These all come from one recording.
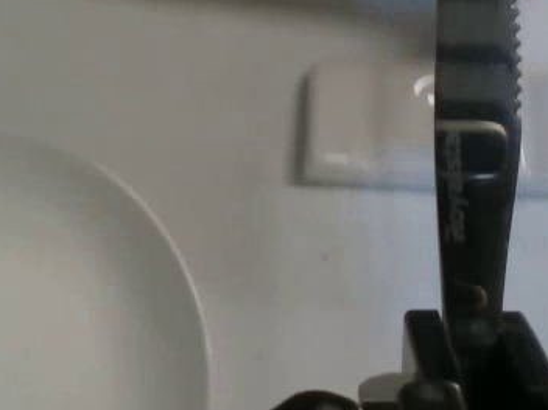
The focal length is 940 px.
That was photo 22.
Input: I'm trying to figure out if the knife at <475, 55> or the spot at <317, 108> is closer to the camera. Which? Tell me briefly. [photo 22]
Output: The knife at <475, 55> is closest.
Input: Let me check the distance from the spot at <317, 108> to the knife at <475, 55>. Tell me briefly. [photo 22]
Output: Best guess: 169 mm.
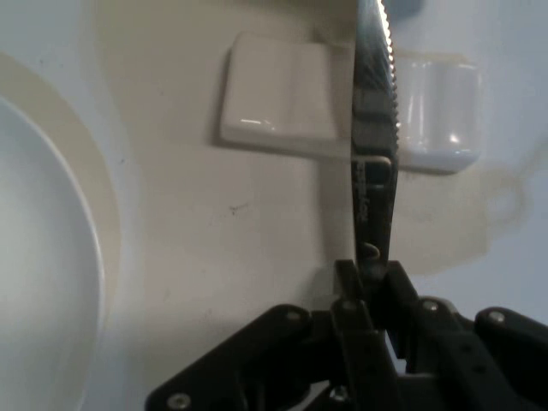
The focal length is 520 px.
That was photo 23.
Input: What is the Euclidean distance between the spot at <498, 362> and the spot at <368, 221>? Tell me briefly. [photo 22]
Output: About 179 mm, straight-line.
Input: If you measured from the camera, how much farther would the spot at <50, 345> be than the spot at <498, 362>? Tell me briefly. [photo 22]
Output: I'd say 164 mm.
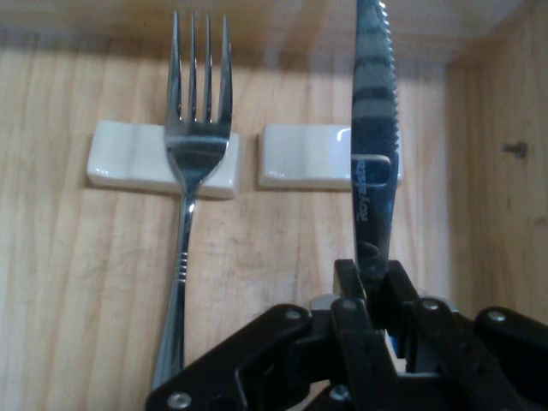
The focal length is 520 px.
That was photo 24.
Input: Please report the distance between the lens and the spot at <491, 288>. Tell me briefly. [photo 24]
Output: I'd say 271 mm.
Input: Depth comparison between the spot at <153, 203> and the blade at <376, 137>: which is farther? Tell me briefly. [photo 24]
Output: The spot at <153, 203> is deeper.
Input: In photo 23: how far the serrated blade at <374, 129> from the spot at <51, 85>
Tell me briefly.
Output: It comes to 132 mm.
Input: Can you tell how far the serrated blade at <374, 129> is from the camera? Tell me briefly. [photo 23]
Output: 170 mm or so.
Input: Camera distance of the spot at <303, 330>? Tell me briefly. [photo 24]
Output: The spot at <303, 330> sits about 132 mm away.
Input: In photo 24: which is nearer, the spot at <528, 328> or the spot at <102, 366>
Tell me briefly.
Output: It looks like the spot at <528, 328> is nearer.
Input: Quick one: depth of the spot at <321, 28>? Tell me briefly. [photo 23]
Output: The camera is 219 mm from the spot at <321, 28>.
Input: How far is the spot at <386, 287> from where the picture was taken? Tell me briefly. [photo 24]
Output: It's about 166 mm away.
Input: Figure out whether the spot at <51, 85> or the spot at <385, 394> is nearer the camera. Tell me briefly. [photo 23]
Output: The spot at <385, 394>.
